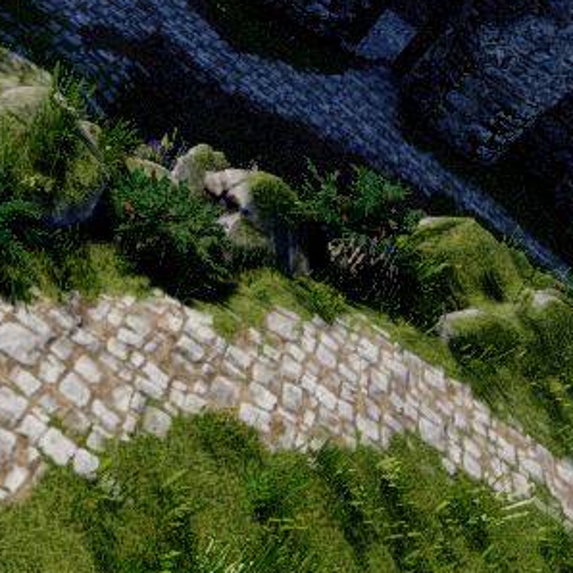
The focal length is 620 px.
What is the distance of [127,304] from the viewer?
7.46 meters

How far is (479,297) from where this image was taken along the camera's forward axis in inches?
520

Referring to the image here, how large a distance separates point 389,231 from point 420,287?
1469 mm

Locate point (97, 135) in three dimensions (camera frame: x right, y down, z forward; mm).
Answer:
(-3032, -2413, 9314)

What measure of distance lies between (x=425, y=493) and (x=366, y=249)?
4.11 metres

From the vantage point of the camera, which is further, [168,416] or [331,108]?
[331,108]

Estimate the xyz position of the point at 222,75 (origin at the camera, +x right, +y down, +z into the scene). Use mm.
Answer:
(-1896, -6018, 17120)

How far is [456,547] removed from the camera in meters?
8.56

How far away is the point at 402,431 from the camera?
926 centimetres

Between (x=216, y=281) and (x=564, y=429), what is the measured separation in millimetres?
6970

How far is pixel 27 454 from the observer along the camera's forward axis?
17.8ft

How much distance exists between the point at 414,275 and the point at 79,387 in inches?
270

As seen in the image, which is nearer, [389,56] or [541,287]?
[541,287]

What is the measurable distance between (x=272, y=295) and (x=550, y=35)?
57.4 feet

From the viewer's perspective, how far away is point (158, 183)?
29.9ft

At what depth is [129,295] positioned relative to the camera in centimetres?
761

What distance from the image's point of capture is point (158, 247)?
826cm

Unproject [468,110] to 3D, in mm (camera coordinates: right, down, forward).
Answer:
(6468, -6547, 23696)

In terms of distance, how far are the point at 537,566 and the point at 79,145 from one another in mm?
8528

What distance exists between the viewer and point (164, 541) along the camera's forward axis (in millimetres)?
5994

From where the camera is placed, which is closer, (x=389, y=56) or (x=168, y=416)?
(x=168, y=416)

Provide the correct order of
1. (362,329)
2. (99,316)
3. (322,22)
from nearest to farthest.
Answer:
(99,316) < (362,329) < (322,22)

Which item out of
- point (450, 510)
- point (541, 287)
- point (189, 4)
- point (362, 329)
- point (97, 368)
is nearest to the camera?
point (97, 368)
